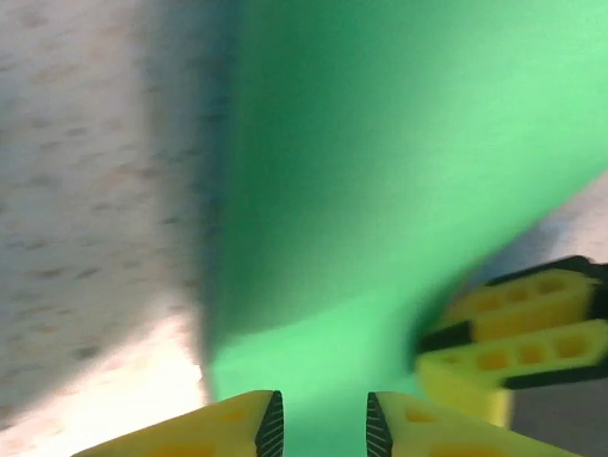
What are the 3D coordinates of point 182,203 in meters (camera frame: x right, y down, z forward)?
(-0.028, -0.006, 0.109)

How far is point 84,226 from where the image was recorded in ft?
0.316

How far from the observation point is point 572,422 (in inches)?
5.00

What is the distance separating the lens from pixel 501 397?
0.130 m

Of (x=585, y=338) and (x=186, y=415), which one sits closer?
(x=186, y=415)

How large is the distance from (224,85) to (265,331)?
0.064 m

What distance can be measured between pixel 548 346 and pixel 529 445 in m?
0.084

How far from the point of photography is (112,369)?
105 millimetres

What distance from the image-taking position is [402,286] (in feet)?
0.479

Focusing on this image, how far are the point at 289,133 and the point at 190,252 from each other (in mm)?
37

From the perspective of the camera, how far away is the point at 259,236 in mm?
119

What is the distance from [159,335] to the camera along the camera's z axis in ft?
0.361

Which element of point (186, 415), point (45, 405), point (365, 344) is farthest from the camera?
point (365, 344)

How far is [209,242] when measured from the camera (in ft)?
0.374

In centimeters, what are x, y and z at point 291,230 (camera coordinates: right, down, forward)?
(-0.3, 0.1, 12.1)

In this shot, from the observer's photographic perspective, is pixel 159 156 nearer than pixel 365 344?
Yes

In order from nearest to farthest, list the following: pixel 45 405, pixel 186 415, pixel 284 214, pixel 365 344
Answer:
1. pixel 186 415
2. pixel 45 405
3. pixel 284 214
4. pixel 365 344

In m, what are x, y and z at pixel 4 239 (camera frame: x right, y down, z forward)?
(-0.056, 0.002, 0.088)

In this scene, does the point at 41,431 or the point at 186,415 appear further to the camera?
the point at 41,431

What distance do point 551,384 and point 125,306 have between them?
0.114m

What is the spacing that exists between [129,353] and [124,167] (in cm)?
4.2

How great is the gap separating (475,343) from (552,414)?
1.53 inches

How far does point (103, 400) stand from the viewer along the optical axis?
0.342 feet
